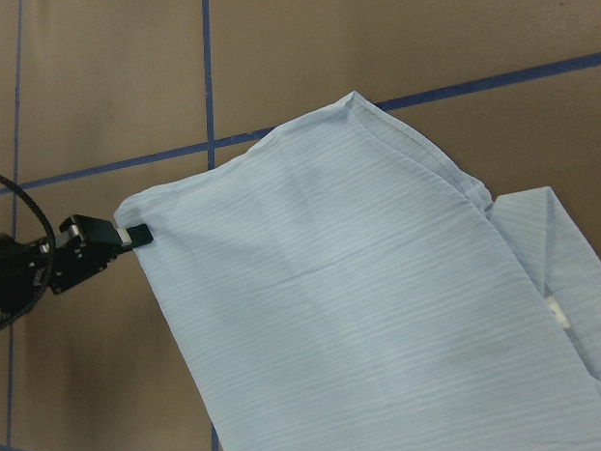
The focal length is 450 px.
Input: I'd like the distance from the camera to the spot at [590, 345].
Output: Close to 0.331 meters.
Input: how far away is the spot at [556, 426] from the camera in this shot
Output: Close to 0.338 meters.
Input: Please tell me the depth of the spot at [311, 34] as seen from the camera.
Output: Depth: 0.463 meters.
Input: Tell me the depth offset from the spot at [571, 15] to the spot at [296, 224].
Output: Roughly 0.103 meters farther from the camera.
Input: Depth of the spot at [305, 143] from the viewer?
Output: Somewhere near 0.454 meters.
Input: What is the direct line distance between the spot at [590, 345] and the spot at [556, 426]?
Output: About 0.068 meters.
